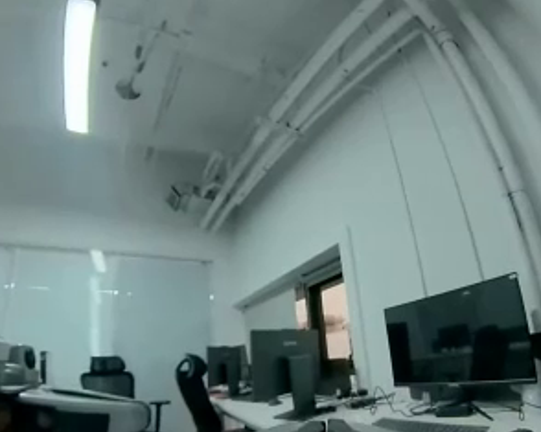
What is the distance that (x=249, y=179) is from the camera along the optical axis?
3.018m

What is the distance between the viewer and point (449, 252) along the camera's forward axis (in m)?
1.144

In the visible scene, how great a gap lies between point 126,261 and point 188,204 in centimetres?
112.6

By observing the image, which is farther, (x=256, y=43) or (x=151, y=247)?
(x=151, y=247)

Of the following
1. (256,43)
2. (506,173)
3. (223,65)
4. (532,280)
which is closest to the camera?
(532,280)

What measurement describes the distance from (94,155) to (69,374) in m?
2.889

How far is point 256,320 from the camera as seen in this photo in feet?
10.778

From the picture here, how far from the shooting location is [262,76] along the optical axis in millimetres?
2809

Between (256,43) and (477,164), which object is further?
(256,43)

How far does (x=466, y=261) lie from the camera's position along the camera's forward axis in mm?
1055

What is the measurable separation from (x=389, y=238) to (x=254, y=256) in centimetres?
198.5

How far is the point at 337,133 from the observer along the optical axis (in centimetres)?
226.0

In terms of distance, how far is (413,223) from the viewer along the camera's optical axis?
4.558ft

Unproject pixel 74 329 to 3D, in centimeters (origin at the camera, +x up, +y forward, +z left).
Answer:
(-118.3, 281.4, 234.0)

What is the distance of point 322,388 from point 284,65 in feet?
9.319

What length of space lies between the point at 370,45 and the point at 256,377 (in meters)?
2.033

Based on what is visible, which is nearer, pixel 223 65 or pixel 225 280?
pixel 223 65

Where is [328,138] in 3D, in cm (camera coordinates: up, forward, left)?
(67.1, 237.5, -47.7)

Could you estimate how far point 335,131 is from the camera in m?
2.296

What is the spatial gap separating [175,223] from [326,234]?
2.567 meters

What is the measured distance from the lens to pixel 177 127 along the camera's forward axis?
352.4 centimetres

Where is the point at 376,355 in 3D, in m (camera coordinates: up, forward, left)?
(-0.792, 1.371, -0.598)

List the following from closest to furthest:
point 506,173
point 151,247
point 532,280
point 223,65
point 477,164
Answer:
point 532,280, point 506,173, point 477,164, point 223,65, point 151,247
